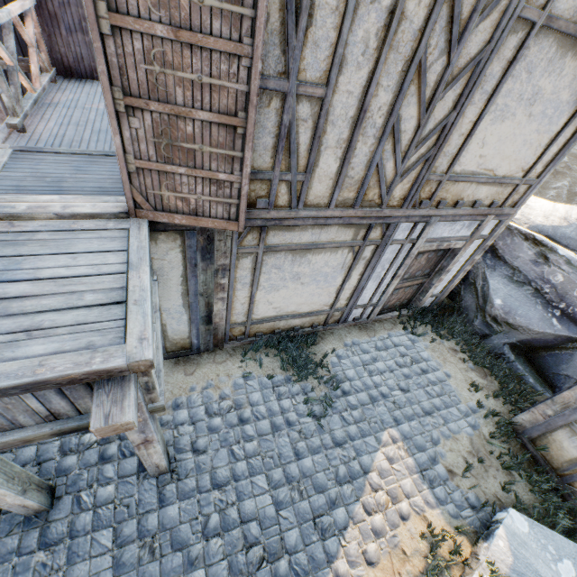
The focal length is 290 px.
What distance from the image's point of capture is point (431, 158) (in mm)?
3943

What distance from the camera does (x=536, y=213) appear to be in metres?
7.51

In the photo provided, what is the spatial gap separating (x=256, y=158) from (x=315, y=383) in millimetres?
4125

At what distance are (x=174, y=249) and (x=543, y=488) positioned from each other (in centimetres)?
714

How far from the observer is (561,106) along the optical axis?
13.4 feet

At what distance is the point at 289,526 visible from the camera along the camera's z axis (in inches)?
157

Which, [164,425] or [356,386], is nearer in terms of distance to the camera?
[164,425]

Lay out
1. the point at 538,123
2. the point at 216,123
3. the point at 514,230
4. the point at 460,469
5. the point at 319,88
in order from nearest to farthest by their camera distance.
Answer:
1. the point at 216,123
2. the point at 319,88
3. the point at 538,123
4. the point at 460,469
5. the point at 514,230

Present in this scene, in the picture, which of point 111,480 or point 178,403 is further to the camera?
point 178,403

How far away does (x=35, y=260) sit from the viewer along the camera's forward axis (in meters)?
2.49

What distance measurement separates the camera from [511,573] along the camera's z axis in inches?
152

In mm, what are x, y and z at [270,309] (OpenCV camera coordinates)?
(-326, 392, 5344)

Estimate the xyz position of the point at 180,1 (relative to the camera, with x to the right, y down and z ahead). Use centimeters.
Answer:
(-73, -194, 195)

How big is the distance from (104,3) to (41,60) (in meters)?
4.91

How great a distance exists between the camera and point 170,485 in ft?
13.2

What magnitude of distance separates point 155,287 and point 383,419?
453cm

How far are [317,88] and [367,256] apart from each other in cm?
289

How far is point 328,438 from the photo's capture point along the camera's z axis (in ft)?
16.1

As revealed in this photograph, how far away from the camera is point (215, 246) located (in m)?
3.88

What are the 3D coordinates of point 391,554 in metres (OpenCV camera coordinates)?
(1.43, 3.67, 3.99)

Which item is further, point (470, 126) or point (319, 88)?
point (470, 126)

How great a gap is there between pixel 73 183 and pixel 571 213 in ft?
34.1

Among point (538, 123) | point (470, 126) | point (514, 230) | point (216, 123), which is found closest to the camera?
point (216, 123)
